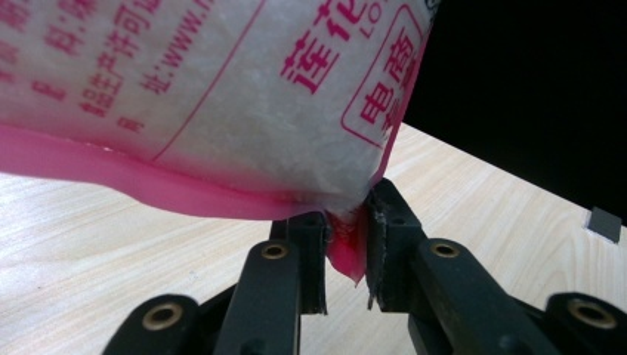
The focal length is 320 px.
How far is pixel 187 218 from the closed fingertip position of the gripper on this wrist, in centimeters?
10.9

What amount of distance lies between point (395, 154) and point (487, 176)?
90mm

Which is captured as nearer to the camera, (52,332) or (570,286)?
(52,332)

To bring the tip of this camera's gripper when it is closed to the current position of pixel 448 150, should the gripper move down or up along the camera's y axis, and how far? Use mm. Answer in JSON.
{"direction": "up", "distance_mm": 35}

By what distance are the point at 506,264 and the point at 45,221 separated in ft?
0.88

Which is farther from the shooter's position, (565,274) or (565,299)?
(565,274)

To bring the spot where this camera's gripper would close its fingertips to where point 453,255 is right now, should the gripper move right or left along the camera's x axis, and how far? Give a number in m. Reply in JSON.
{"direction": "right", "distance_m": 0.020}

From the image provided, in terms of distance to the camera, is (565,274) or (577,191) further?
(577,191)

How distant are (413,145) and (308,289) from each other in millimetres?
277

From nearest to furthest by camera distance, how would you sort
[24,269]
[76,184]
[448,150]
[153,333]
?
[153,333] < [24,269] < [76,184] < [448,150]

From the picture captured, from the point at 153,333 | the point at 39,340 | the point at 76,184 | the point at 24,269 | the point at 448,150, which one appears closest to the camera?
the point at 153,333

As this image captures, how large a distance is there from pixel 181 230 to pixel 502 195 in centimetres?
25.8

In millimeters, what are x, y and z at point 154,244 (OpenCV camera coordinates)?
(-80, 35, 162)

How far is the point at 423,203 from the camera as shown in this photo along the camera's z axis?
0.24 metres

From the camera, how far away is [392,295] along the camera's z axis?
0.263ft

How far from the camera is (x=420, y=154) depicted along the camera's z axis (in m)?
0.32

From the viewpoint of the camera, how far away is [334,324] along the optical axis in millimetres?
146

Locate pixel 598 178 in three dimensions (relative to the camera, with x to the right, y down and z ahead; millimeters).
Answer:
(300, 1, 333)

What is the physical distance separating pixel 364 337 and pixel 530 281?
0.12 m

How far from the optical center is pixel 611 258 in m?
0.23

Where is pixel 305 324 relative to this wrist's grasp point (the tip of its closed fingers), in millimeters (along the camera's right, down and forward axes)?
(-14, 60, 31)

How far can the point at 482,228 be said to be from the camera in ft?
0.76

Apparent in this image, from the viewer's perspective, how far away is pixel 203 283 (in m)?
0.15

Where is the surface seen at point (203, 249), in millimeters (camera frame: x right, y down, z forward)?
(-56, 38, 166)

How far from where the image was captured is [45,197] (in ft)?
0.57

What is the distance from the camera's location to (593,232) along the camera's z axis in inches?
9.95

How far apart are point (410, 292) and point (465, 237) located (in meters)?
0.16
